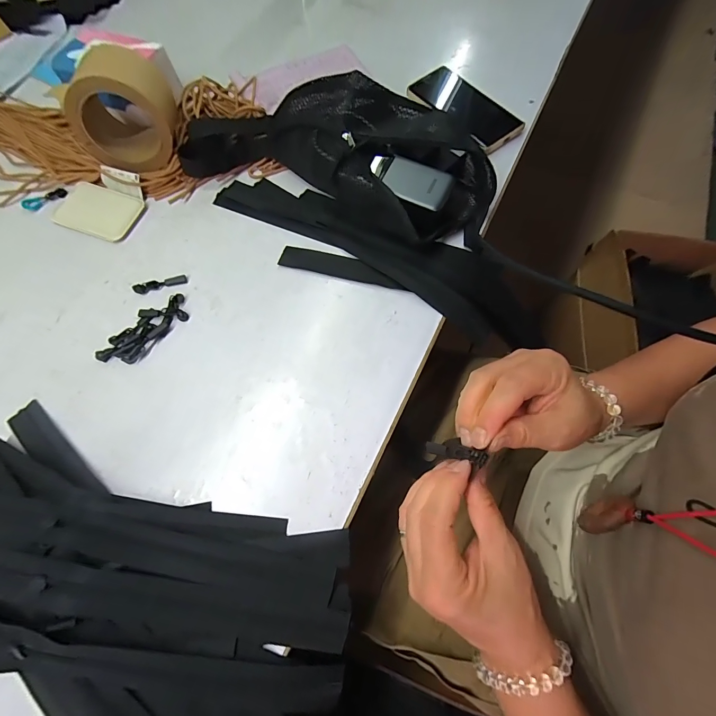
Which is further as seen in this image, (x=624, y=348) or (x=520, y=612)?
(x=624, y=348)

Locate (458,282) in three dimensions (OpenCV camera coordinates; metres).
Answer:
(0.115, -0.087, 0.390)

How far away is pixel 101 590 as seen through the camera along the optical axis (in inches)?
10.14

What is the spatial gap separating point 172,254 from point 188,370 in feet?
0.509

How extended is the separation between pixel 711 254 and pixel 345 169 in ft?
3.194

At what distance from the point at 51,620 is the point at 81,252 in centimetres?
37.4

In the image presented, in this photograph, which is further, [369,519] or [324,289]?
[369,519]

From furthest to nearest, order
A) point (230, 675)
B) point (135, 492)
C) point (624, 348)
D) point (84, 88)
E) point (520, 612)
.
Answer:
1. point (624, 348)
2. point (84, 88)
3. point (135, 492)
4. point (230, 675)
5. point (520, 612)

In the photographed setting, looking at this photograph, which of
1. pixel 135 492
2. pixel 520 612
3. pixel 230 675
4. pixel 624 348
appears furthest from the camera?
pixel 624 348

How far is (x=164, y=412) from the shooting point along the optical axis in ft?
1.131

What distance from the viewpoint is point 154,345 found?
367 mm

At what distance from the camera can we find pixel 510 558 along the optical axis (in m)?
0.216

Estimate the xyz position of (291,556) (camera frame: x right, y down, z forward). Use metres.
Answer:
(-0.057, 0.169, 0.290)

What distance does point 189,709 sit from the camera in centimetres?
25.4

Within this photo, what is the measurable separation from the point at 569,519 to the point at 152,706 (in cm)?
35.6

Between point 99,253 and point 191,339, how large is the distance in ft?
0.561

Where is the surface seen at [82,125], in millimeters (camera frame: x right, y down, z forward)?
(-314, -265, 387)

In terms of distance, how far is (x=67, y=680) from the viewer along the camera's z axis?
0.833 feet

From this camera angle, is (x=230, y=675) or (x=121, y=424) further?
(x=121, y=424)

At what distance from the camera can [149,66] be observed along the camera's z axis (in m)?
0.403

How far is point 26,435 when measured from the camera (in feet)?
1.096

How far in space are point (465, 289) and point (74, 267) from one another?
0.460m

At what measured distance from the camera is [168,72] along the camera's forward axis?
464 millimetres
